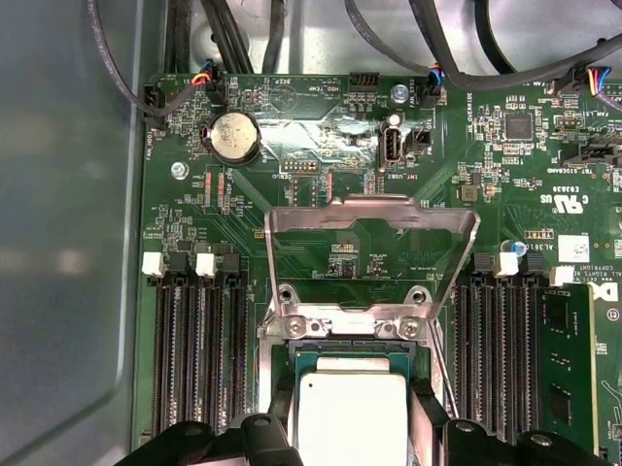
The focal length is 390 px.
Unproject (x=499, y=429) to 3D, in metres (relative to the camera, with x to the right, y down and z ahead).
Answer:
(0.077, 0.077, 0.154)

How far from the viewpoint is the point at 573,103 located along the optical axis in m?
0.167

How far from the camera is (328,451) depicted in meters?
0.142

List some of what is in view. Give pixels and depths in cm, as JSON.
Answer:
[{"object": "cpu cover", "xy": [292, 252], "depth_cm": 16.3}, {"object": "fitted memory stick", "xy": [569, 368], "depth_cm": 13.7}]

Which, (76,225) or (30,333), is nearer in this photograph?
(30,333)

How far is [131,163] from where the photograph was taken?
160mm

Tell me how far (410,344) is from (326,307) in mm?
38

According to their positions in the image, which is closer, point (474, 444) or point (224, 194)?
point (474, 444)

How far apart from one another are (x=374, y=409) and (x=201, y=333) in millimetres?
75

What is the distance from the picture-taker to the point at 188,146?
16.7 centimetres

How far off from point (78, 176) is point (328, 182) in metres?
0.093

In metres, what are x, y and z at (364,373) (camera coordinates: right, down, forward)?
(0.021, 0.051, 0.147)

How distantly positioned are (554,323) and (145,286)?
0.163 meters

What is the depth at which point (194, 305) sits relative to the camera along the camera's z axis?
15.9cm

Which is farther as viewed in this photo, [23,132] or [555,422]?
[555,422]

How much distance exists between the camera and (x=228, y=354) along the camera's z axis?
0.519 feet

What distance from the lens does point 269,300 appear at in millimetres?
162

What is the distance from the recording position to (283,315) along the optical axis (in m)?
0.157
